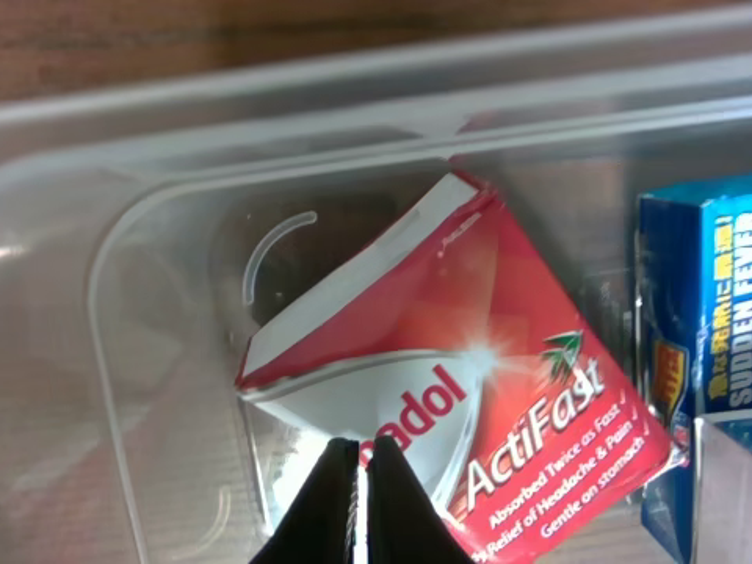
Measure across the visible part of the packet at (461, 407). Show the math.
Actual size ≈ 7.3 cm
Endpoints: (344, 265), (566, 535)
Apparent size = √((566 - 344)² + (535 - 265)²) = 350 px
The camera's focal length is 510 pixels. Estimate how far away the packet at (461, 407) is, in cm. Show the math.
Depth = focal length × actual size / apparent size = 510 × 7.3 / 350 = 10.6 cm
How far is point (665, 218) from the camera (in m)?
0.121
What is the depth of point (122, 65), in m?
0.130
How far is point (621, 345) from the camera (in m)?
0.143
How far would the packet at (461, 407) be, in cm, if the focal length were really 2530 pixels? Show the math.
Depth = focal length × actual size / apparent size = 2530 × 7.3 / 350 = 52.8 cm
